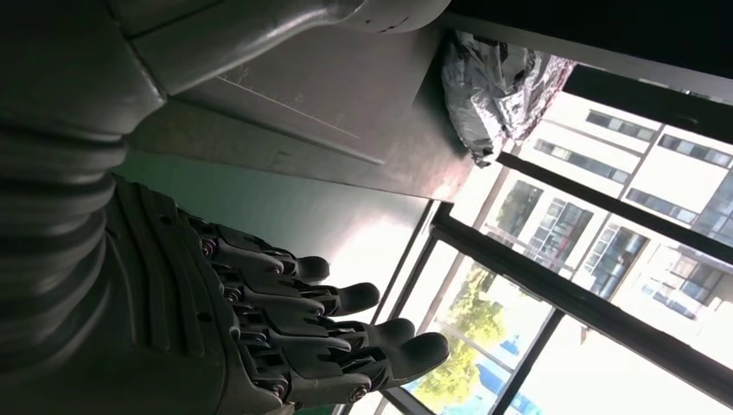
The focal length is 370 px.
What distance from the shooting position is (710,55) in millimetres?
251

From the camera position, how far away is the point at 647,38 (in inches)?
10.56

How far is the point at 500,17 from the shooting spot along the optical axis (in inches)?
12.46
